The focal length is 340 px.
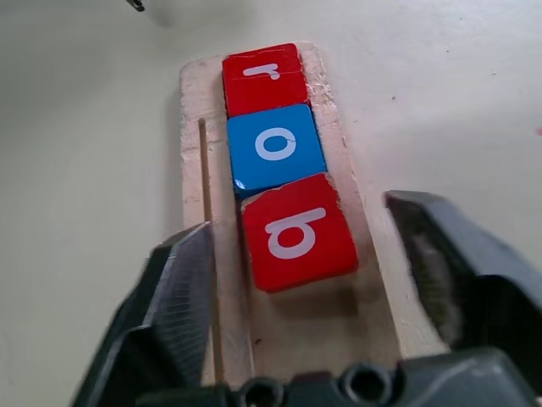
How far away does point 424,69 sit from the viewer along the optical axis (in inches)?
5.66

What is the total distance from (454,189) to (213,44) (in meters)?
0.119

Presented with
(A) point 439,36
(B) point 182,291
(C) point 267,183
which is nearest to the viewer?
(B) point 182,291

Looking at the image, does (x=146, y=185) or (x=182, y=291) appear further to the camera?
(x=146, y=185)

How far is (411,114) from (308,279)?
8.3 cm

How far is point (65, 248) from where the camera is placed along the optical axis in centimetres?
11.8

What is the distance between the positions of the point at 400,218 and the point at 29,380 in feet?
0.400

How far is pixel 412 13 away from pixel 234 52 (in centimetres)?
8.7

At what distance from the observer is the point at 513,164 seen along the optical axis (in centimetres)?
12.5

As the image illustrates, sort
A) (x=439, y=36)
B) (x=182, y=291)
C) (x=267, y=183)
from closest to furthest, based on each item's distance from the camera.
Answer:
(x=182, y=291) < (x=267, y=183) < (x=439, y=36)

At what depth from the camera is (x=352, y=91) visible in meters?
0.138

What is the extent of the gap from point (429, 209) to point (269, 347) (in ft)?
0.193

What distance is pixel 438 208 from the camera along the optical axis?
0.259 ft

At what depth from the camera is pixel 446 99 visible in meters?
0.138

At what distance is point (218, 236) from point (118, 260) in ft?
0.123

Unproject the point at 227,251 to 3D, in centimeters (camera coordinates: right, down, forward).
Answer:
(-1.3, 1.5, 10.8)

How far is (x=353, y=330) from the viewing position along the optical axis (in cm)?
9.8

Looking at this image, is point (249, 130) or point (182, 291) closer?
point (182, 291)

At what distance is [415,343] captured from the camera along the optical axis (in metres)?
0.100

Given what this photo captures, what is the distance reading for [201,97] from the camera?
13.2 cm

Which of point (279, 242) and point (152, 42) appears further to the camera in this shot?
point (152, 42)

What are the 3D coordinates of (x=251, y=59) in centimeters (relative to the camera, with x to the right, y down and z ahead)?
(-0.6, -5.8, 13.4)

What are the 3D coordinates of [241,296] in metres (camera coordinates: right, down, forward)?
(-0.008, 0.028, 0.102)
